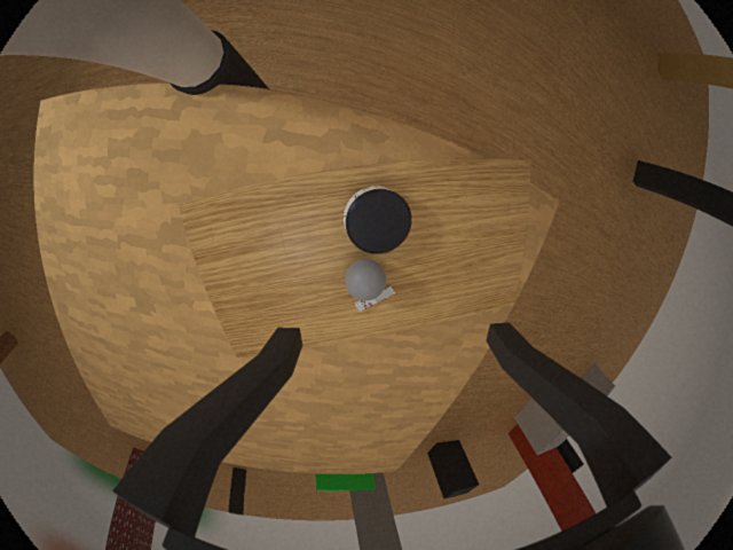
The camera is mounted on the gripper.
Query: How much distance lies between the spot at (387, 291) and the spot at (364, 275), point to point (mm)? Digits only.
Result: 78
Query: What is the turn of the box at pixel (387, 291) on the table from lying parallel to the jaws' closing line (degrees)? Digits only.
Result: 26
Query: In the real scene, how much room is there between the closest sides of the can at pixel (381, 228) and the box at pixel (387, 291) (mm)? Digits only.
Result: 65
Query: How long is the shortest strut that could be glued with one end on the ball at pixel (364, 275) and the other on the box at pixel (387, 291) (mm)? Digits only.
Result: 18
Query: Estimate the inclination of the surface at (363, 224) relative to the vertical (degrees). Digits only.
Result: 90
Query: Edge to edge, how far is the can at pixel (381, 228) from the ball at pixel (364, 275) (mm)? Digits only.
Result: 11
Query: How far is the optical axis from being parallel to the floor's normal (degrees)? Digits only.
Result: 28
